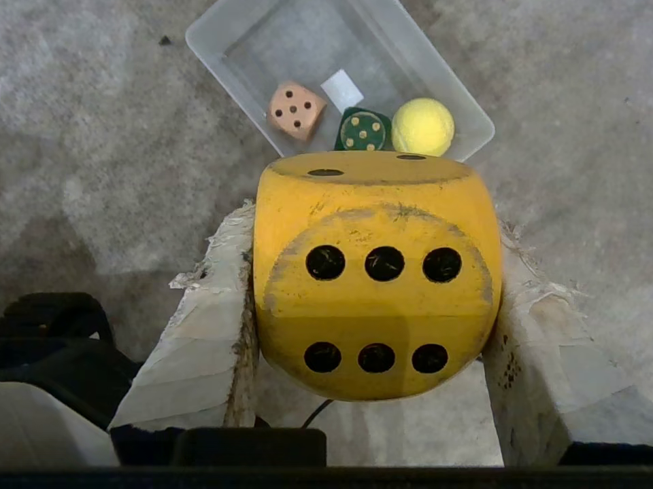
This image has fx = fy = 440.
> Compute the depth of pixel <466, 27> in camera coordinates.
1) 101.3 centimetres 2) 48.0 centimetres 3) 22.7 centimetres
2) 48.0 centimetres
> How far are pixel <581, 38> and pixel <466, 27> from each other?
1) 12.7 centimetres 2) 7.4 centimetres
1) 12.7 centimetres
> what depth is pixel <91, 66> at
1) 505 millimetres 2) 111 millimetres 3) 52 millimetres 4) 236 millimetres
1) 505 millimetres
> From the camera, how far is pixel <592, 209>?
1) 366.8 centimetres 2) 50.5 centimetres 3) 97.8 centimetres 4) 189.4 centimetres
2) 50.5 centimetres
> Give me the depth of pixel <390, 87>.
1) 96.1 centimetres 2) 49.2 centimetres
2) 49.2 centimetres
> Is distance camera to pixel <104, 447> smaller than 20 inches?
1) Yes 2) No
1) Yes
